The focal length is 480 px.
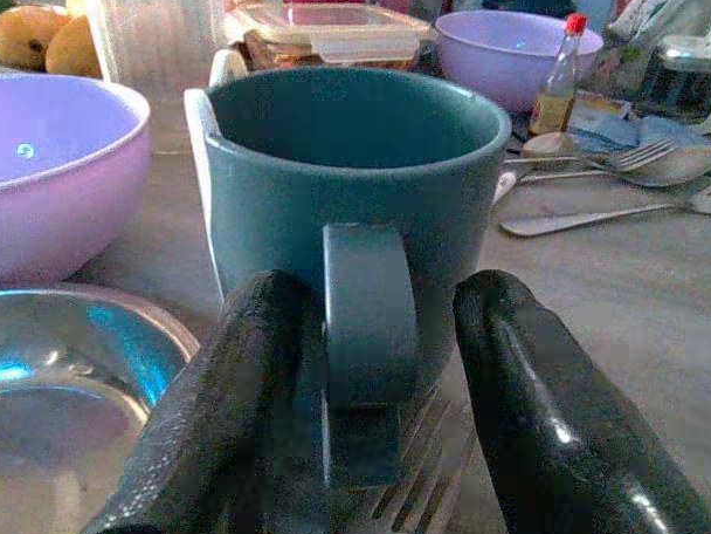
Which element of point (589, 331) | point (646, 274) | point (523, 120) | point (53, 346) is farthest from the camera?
point (523, 120)

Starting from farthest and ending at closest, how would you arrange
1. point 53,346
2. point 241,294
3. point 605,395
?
1. point 53,346
2. point 241,294
3. point 605,395

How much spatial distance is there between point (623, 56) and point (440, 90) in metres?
0.386

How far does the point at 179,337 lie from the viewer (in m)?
0.139

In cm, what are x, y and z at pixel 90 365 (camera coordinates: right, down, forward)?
(-8.4, 3.1, 14.8)

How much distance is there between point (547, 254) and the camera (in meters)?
0.225

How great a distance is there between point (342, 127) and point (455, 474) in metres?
0.112

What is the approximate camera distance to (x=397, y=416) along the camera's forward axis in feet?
0.260

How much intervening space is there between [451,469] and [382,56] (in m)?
0.286

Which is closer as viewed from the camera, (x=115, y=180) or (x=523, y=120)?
(x=115, y=180)

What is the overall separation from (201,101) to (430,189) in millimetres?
63

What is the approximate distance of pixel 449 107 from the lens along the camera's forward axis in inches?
5.58

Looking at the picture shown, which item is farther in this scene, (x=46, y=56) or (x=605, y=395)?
(x=46, y=56)

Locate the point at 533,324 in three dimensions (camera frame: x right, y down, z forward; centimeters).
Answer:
(2.8, 0.9, 7.4)

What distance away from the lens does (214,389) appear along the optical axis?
0.061 metres

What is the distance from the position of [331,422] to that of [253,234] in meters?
0.042

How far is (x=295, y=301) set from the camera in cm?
9.1

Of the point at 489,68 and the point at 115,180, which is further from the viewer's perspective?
the point at 489,68

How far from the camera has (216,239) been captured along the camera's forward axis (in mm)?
114

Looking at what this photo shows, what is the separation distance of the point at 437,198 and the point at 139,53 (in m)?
0.260

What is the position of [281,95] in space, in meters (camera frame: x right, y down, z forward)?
(-0.023, -0.054, 0.147)

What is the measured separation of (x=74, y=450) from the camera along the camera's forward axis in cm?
13.3

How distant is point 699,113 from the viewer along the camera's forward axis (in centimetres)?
37.5
